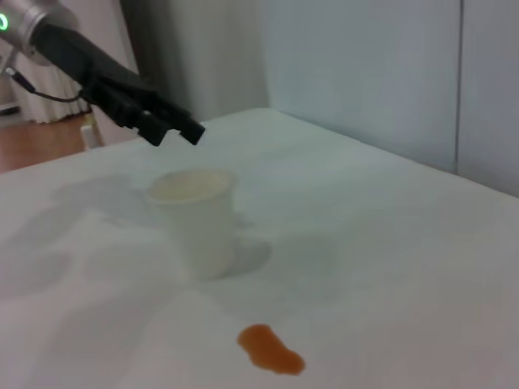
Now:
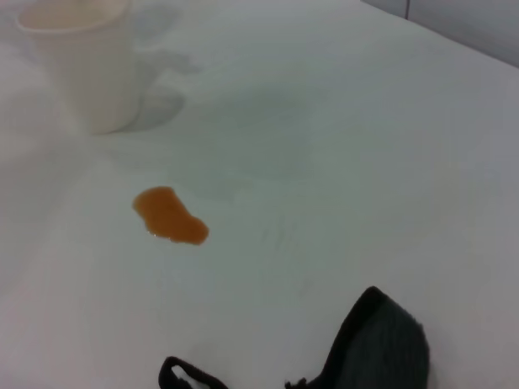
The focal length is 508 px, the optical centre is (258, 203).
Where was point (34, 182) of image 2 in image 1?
[153, 322]
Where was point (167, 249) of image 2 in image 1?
[271, 380]
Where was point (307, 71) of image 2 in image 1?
[375, 222]
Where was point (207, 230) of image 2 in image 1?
[304, 362]
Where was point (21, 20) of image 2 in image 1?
[150, 193]
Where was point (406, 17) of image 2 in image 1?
[456, 171]
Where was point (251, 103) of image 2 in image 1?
[329, 249]
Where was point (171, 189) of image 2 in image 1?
[268, 326]
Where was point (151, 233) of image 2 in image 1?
[255, 365]
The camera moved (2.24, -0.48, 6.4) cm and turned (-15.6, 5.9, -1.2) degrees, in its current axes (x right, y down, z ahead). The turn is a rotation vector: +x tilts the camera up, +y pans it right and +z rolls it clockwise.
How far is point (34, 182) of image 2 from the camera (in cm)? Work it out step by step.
Same point in image 1: (153, 322)
Lens distortion: small
Without the rotation = (153, 322) rotated by (15.6, -5.9, 1.2) degrees = (99, 180)
Shift in x = 99 − 34 = 65 px
Pixels from centre = 99 − 258 = -159 px
Depth = (focal length × move right − pixels from centre × move ahead) ÷ shift = (508 × 2.24 − (-159) × 6.4) ÷ 65 = (1137.92 − (-1017.6)) ÷ 65 = 2155.52 ÷ 65 = 33.2 cm
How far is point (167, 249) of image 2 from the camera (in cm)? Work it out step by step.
Same point in image 1: (271, 380)
Lens distortion: small
Without the rotation = (271, 380) rotated by (15.6, -5.9, 1.2) degrees = (217, 235)
Shift in x = 217 − 167 = 50 px
Pixels from centre = 217 − 258 = -41 px
Depth = (focal length × move right − pixels from centre × move ahead) ÷ shift = (508 × 2.24 − (-41) × 6.4) ÷ 50 = (1137.92 − (-262.4)) ÷ 50 = 1400.32 ÷ 50 = 28.0 cm
